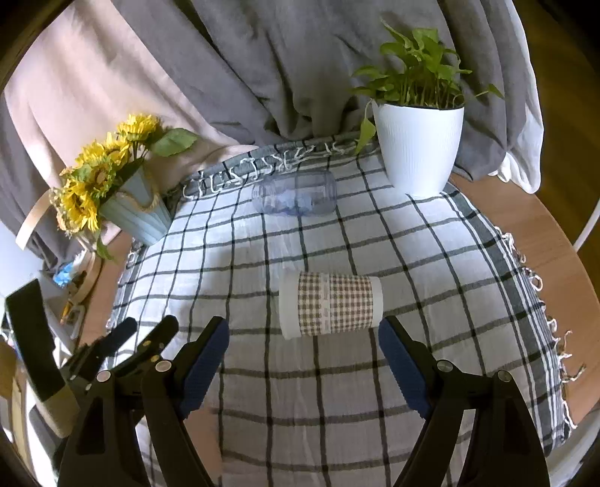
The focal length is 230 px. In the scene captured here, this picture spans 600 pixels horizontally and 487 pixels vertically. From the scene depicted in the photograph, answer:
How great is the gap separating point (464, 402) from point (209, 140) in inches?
22.49

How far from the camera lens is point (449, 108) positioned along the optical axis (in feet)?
0.653

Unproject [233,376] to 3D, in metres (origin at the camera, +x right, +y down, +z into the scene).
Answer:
(-0.079, 0.137, 0.229)

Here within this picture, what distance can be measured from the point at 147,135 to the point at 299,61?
0.309m

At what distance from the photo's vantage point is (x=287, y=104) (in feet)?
1.236

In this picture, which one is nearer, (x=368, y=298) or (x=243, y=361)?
(x=368, y=298)

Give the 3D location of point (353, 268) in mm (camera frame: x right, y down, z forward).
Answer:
(62, 15, 280)

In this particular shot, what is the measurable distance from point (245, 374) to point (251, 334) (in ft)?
0.165

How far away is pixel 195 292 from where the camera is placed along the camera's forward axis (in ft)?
1.050

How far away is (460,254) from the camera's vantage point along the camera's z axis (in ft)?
0.812

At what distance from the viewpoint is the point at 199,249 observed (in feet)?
1.243

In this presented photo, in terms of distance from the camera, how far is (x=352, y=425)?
6.75 inches

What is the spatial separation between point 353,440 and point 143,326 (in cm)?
34.3

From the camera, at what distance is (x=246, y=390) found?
8.51 inches

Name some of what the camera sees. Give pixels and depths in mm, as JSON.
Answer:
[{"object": "white plant pot", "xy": [416, 146], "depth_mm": 254}, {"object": "paper cup", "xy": [332, 309], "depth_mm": 197}, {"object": "cloth", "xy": [338, 393], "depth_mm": 195}]

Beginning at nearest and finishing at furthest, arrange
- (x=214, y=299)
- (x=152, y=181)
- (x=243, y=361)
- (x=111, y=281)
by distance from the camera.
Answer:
(x=243, y=361) < (x=214, y=299) < (x=152, y=181) < (x=111, y=281)

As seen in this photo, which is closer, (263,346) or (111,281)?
(263,346)

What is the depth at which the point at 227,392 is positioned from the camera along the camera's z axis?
218 millimetres
